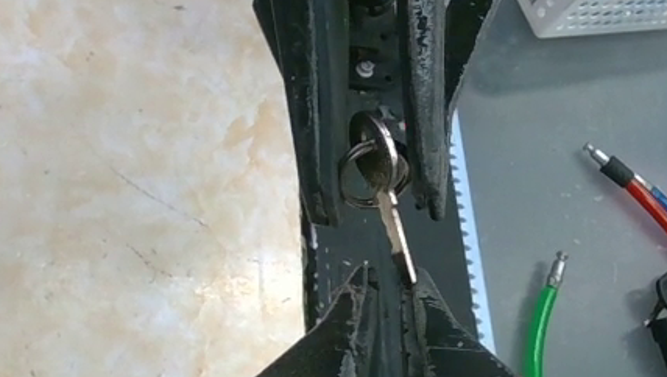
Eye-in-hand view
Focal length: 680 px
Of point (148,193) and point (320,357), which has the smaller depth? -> point (320,357)
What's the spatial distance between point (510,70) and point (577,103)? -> 7.2 centimetres
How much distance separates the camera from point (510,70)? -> 58.7 centimetres
